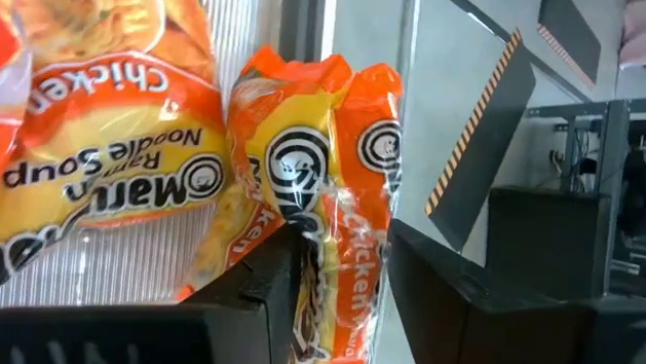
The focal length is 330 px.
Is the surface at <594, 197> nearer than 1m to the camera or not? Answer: No.
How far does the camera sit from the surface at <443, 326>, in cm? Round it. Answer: ~7cm.
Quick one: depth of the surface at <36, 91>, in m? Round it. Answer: ~0.10m.
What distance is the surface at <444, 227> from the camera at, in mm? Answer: ~1882mm.
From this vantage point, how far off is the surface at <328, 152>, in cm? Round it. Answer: ~9cm.
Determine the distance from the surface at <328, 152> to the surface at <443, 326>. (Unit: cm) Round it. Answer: ~5cm.
